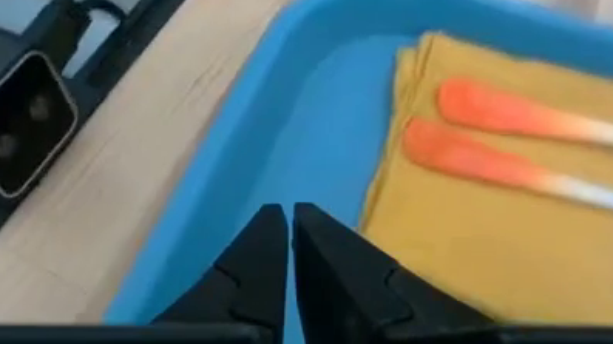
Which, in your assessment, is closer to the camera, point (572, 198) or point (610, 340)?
point (610, 340)

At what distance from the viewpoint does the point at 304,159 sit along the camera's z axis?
20.1cm

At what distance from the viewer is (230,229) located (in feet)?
0.60

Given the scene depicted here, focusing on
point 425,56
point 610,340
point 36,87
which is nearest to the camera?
point 610,340

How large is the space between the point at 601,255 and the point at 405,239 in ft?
0.23

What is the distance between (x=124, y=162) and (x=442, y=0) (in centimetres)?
15.4

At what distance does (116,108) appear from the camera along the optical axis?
0.668ft

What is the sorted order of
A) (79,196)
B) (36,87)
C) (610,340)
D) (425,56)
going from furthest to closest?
1. (425,56)
2. (79,196)
3. (36,87)
4. (610,340)

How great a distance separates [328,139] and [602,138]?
0.11 meters

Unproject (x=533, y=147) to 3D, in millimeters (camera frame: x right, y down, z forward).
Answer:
(88, -10, 210)

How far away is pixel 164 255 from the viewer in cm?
15.4

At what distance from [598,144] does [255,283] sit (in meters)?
0.19

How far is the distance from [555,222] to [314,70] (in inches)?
4.31

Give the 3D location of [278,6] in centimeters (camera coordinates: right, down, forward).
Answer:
(-1.4, -8.1, 24.1)

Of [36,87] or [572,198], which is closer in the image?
[36,87]

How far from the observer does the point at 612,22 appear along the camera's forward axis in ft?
0.85

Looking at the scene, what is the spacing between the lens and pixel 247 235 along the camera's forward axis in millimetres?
87

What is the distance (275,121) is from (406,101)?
0.06 metres

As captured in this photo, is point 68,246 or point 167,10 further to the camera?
point 167,10

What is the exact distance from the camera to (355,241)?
0.09 metres

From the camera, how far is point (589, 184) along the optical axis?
0.668 feet

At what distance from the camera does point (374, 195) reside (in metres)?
0.19

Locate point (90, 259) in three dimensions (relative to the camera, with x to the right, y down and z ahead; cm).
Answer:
(-7.8, 3.2, 17.3)
